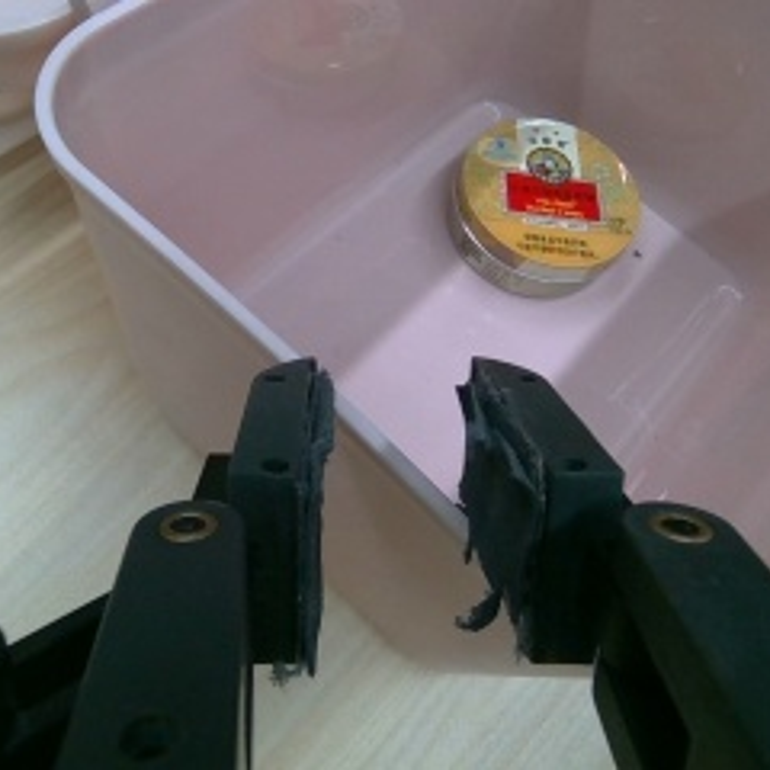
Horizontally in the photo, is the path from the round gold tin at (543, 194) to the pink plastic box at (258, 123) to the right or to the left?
Left.
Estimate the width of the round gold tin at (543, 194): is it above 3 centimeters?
Yes.
